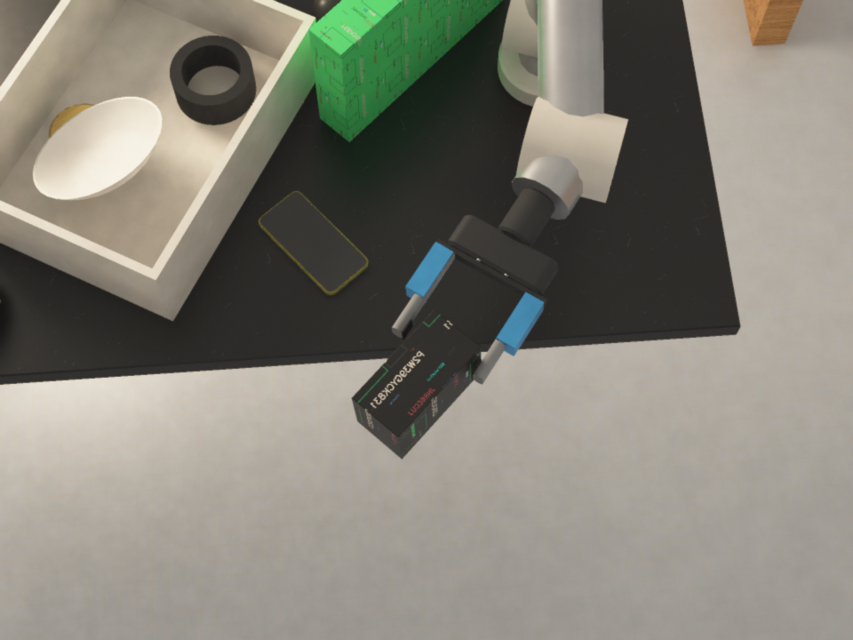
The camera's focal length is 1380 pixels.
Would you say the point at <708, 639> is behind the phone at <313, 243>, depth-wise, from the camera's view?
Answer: yes
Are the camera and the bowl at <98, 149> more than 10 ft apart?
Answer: no
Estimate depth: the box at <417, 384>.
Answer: 4.6 ft
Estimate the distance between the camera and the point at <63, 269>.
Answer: 5.6 ft
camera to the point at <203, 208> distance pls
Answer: 5.4 ft
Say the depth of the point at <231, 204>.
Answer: 5.6 ft
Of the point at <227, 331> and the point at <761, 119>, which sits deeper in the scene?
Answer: the point at <761, 119>
